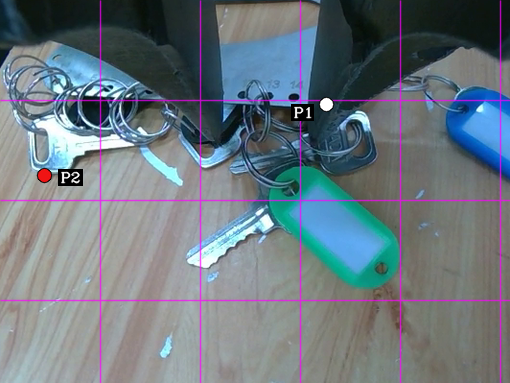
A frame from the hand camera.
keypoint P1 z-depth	10.4 centimeters
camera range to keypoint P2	17.8 centimeters
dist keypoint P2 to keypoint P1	13.2 centimeters
